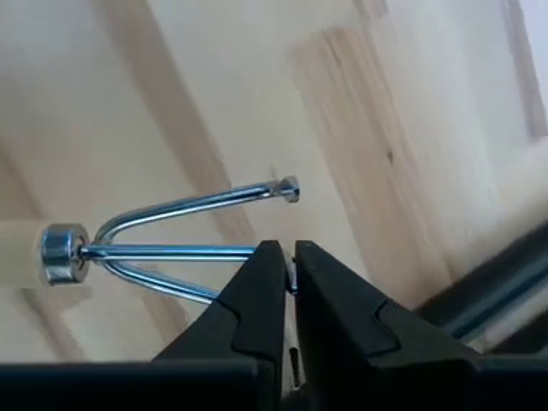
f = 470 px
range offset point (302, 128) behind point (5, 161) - 43 mm
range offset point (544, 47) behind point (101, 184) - 71 mm
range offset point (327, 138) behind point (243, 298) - 144 mm
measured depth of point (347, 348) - 67 mm
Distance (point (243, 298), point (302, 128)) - 148 mm
